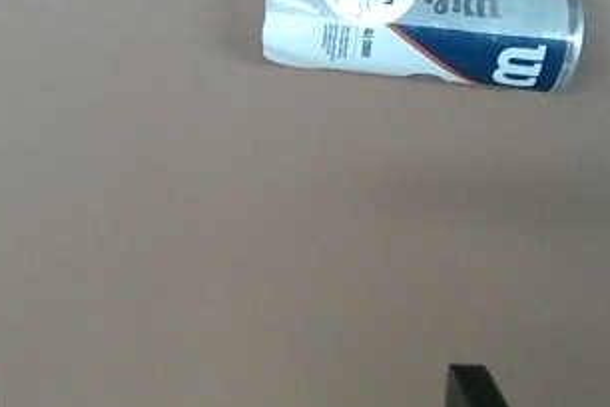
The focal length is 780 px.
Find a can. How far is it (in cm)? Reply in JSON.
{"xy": [331, 16], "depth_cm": 52.6}
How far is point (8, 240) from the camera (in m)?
0.653
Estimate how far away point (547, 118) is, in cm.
60.4
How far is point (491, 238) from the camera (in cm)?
62.6
